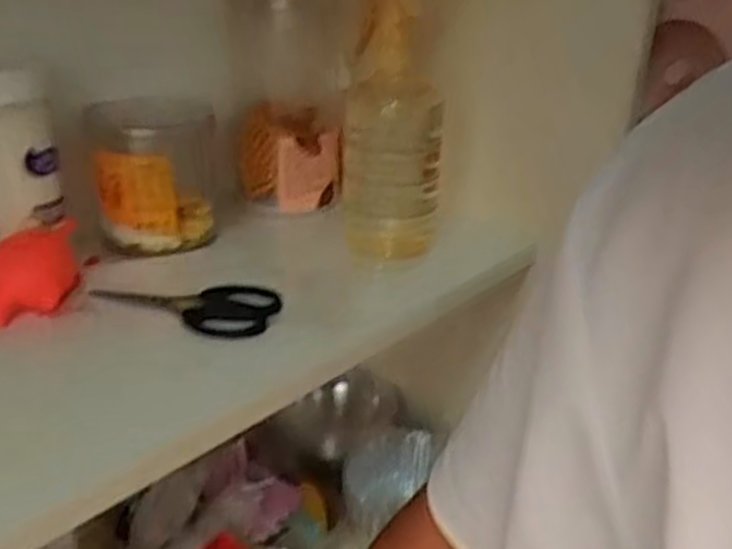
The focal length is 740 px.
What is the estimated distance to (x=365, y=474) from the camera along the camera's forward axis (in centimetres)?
66.3

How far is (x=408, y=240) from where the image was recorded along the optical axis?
536mm

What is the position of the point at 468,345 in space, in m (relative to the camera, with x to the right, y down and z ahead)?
(0.095, 0.066, 0.685)

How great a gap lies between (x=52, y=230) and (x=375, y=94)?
23.2 centimetres

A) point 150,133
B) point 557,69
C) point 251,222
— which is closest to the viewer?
point 150,133

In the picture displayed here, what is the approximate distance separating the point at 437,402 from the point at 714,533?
1.721 ft

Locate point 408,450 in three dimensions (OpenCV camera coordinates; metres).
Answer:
(0.039, 0.160, 0.672)

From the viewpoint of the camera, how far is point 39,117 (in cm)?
43.3

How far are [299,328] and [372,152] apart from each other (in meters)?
0.136

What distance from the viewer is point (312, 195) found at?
60.2cm

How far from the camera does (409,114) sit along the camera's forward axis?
20.49 inches

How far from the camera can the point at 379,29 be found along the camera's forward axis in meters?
0.511

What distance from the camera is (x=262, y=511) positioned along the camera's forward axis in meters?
0.613

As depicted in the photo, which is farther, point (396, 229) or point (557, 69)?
point (557, 69)

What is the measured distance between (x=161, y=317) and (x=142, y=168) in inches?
4.18

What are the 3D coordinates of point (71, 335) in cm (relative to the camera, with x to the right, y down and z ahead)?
(-16.5, 3.4, 42.5)

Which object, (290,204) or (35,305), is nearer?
(35,305)

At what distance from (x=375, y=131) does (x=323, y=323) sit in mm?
160

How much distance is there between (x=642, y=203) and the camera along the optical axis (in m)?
0.222

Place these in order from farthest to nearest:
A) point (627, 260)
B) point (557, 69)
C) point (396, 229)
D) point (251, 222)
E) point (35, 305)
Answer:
point (557, 69) → point (251, 222) → point (396, 229) → point (35, 305) → point (627, 260)

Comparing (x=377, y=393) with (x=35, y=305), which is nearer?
(x=35, y=305)

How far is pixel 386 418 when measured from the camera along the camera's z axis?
701mm

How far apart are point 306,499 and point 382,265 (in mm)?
231
